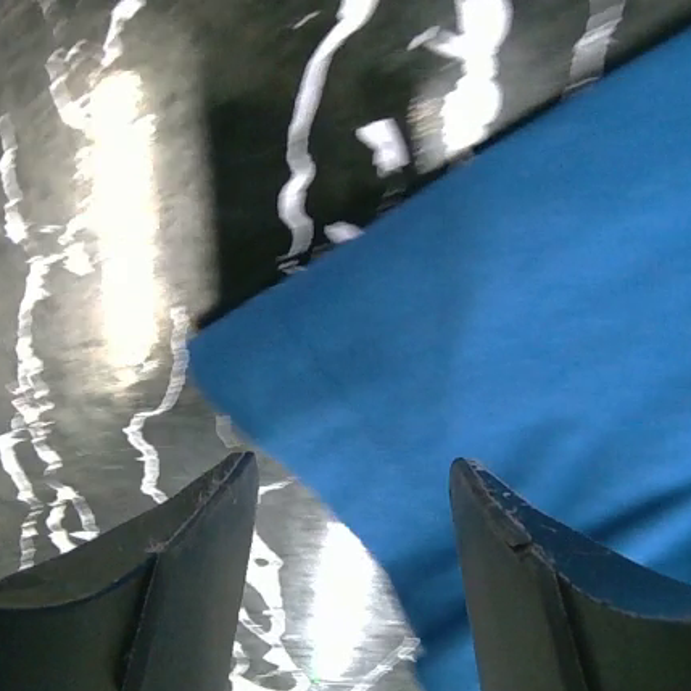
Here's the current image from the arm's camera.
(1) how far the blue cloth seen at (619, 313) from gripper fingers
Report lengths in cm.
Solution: Roughly 7.8 cm.
